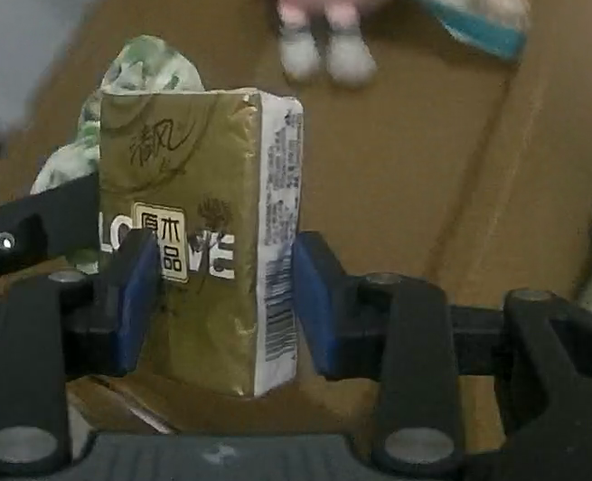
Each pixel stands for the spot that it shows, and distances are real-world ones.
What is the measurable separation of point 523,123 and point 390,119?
0.207 metres

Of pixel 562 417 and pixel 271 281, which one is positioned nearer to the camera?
pixel 562 417

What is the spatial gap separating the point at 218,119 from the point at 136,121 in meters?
0.022

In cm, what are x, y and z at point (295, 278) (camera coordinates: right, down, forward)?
(0.0, 0.7, 13.3)

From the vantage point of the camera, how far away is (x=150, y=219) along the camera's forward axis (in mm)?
142

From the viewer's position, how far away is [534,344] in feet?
0.270

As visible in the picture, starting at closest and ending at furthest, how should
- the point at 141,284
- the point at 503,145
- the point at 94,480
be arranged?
the point at 94,480 → the point at 141,284 → the point at 503,145

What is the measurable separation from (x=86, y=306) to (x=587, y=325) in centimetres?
7.2

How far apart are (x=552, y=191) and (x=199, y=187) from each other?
0.121m

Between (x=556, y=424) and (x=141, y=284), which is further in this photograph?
(x=141, y=284)

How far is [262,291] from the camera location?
0.131 m

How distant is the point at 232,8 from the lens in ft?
1.455

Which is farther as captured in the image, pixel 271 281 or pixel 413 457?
pixel 271 281

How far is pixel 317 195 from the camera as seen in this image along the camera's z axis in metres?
0.405

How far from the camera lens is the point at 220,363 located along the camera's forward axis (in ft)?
0.433

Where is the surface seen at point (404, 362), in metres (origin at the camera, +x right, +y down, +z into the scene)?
(0.013, 0.015, 0.081)

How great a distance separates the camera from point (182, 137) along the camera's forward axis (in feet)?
0.454

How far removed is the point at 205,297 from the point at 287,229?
0.85 inches

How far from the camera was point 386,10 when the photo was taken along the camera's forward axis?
17.28 inches

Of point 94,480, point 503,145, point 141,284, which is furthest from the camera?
point 503,145

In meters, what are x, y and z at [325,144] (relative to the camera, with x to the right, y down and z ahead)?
(0.019, -0.060, 0.421)

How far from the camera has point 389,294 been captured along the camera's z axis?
10.3 cm

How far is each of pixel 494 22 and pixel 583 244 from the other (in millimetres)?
155
